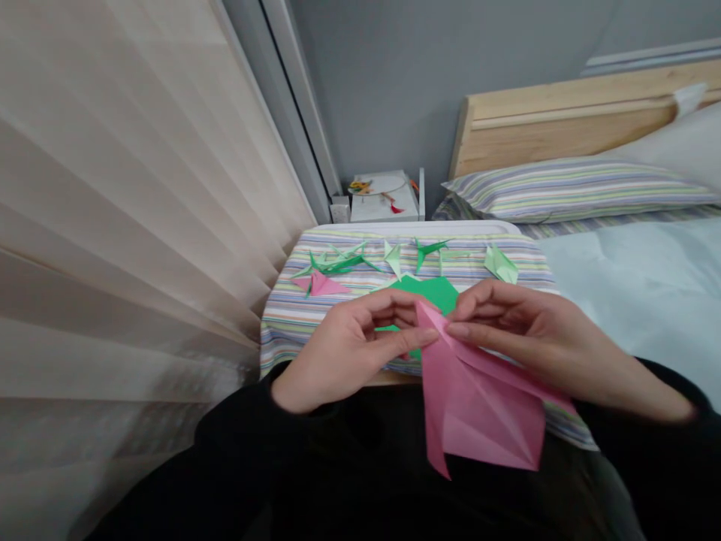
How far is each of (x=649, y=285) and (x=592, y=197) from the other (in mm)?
489

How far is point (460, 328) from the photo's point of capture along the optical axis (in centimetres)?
17.2

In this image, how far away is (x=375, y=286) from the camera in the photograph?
438 millimetres

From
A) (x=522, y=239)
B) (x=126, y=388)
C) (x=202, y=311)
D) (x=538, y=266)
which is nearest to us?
(x=126, y=388)

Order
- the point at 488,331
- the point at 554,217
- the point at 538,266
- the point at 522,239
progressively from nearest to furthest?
the point at 488,331 → the point at 538,266 → the point at 522,239 → the point at 554,217

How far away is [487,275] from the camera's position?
1.431 ft

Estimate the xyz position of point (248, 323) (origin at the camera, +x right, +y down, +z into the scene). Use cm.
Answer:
(-20.7, 13.2, 43.7)

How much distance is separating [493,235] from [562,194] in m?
0.478

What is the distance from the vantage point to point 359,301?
0.179 meters

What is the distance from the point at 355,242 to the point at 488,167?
0.915m

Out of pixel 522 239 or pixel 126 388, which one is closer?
pixel 126 388

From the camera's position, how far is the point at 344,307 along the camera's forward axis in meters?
0.177

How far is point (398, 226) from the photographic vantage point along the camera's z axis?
23.04 inches

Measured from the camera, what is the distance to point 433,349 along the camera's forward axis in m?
0.177

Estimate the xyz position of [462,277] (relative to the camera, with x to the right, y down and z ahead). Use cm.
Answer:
(18.7, 1.7, 43.9)

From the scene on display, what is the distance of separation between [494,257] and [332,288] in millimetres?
309

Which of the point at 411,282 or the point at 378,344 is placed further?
the point at 411,282

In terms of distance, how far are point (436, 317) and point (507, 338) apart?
0.154ft

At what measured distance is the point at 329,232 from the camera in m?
0.591

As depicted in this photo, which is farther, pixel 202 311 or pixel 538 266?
pixel 538 266

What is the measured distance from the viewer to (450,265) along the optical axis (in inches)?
18.12

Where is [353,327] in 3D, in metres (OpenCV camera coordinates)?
(-0.005, 0.055, 0.172)

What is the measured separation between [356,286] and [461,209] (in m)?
0.835
